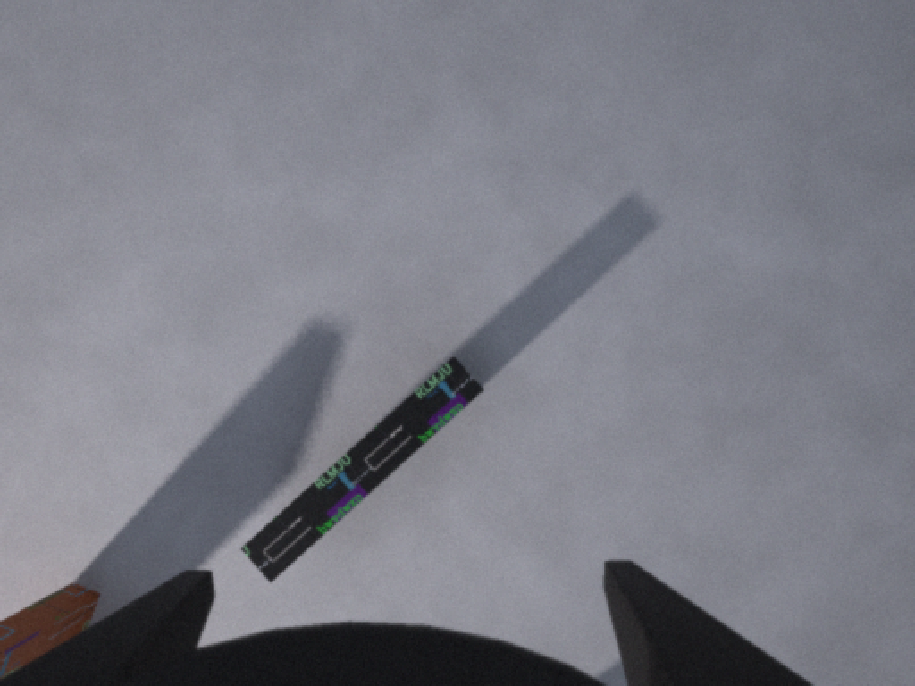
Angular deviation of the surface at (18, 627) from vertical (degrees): 0
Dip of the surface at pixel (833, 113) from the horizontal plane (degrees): 0
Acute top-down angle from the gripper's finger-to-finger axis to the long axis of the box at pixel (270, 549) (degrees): 41
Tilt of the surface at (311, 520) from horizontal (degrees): 0
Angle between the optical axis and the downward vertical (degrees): 2
